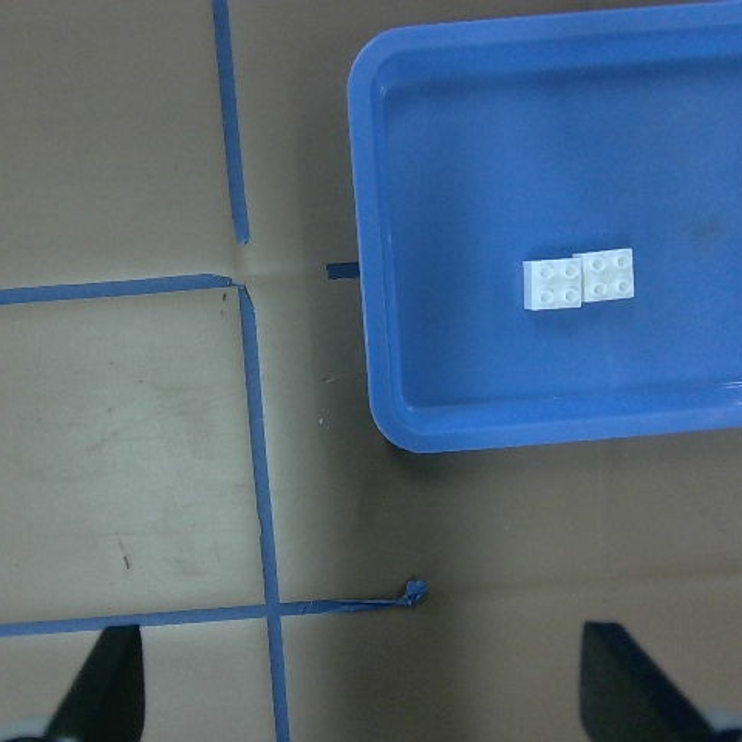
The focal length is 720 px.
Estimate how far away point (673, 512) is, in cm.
51.1
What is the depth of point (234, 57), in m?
0.47
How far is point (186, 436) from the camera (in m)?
0.50
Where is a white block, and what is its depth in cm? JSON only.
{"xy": [551, 282], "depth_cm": 46.7}
